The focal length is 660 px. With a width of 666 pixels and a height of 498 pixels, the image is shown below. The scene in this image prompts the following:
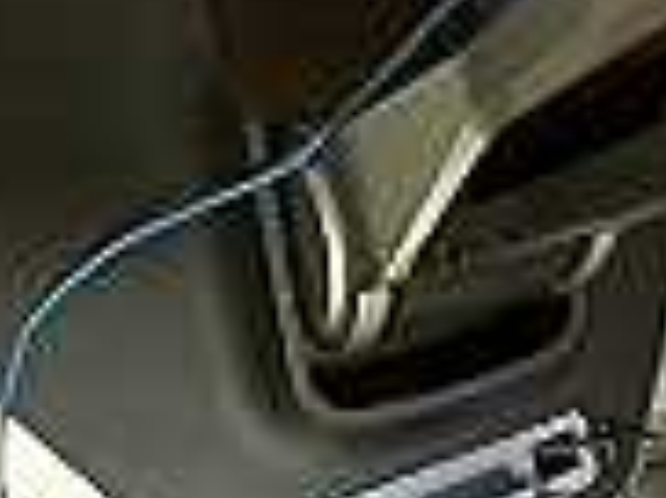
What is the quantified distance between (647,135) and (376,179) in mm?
136

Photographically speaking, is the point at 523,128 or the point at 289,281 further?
the point at 289,281

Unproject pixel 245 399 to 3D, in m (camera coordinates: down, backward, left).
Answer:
(0.085, -0.372, 0.050)

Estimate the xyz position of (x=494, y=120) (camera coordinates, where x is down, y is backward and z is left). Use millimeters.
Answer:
(-45, -239, -57)

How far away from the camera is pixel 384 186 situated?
0.992ft

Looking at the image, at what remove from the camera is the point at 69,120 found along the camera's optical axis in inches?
14.02

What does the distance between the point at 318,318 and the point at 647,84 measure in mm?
193

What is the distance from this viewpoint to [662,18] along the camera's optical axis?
0.17 metres

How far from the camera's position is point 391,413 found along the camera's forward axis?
38.3 cm

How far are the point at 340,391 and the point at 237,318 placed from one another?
0.08 m

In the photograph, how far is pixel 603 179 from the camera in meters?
0.20

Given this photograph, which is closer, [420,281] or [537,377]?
[420,281]

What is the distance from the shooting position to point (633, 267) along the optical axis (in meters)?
0.51

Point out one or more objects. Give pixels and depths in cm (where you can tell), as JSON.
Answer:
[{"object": "dark robot plate", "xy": [91, 216], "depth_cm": 35.3}, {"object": "blue cable", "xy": [10, 399]}]

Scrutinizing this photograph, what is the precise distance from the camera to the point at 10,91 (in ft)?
1.15

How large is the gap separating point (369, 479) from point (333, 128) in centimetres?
21.6

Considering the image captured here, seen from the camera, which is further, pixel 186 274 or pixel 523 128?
pixel 186 274

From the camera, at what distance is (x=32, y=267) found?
34.2 cm
